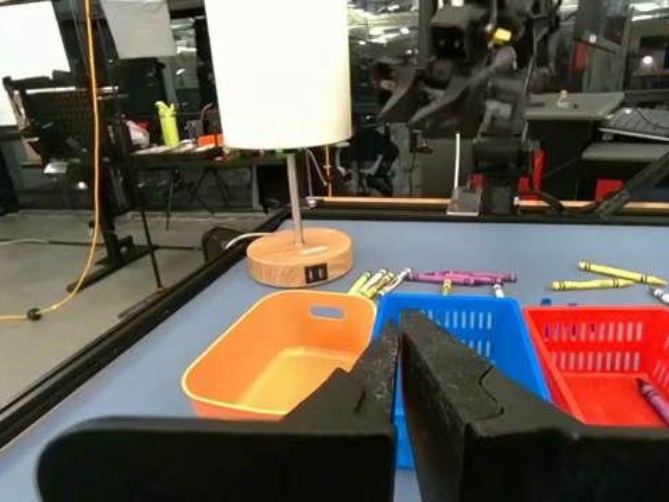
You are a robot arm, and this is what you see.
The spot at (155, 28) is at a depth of 235.2 cm.
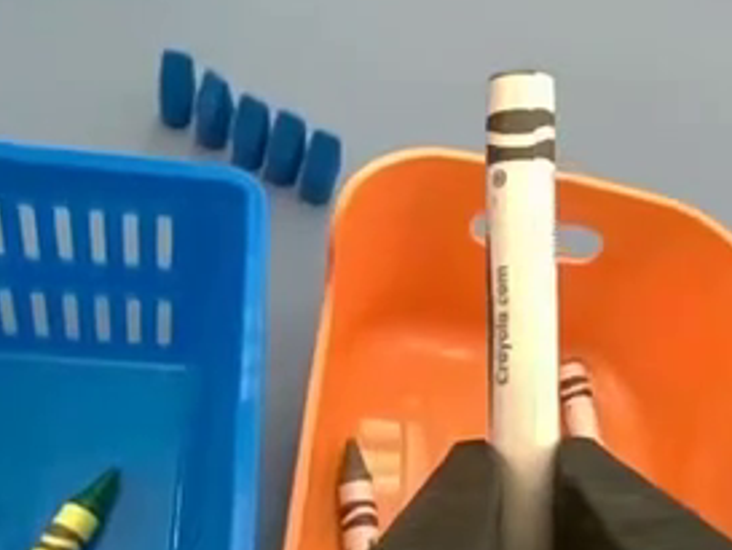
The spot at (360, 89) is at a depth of 30.7 cm.
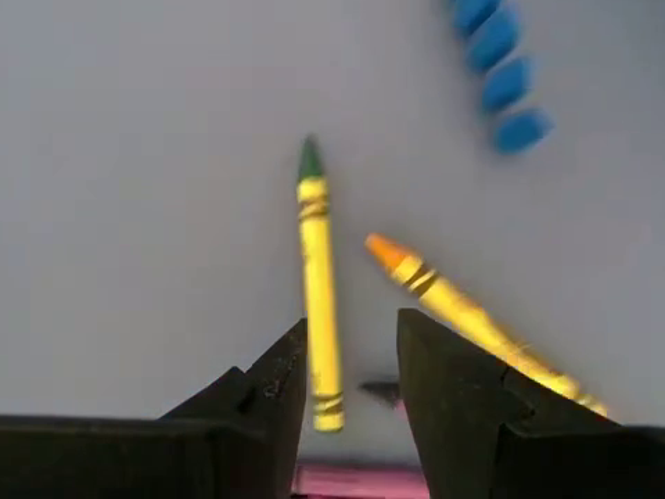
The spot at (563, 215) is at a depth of 14.8 cm.
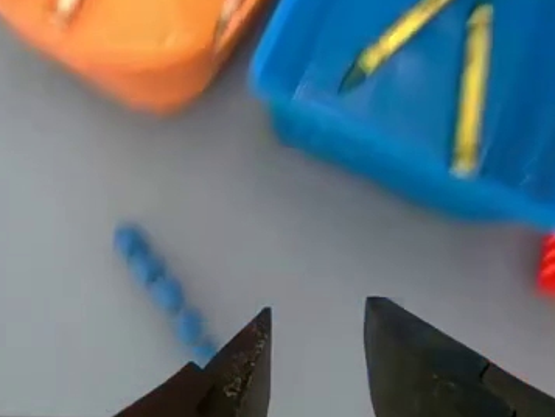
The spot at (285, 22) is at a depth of 15.9 cm.
